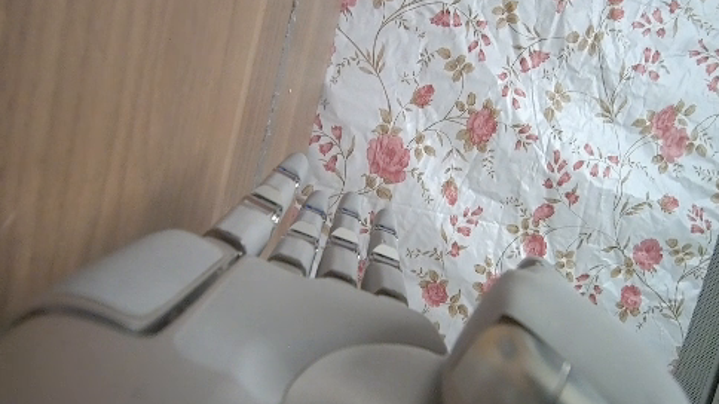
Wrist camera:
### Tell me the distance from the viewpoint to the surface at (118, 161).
around 13 centimeters

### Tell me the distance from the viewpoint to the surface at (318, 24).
around 42 centimeters

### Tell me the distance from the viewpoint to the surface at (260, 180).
around 34 centimeters

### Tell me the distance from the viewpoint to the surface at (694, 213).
around 62 centimeters

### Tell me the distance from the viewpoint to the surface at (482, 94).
around 59 centimeters

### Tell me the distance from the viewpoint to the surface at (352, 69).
around 57 centimeters

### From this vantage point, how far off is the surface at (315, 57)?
around 44 centimeters

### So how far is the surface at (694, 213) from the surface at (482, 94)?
around 47 centimeters

